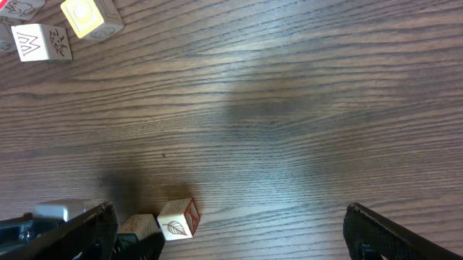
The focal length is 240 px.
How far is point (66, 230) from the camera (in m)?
0.07
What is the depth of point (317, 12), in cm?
18.9
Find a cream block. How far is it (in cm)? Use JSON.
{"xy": [179, 217], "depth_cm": 23.3}
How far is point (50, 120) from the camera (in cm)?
26.2
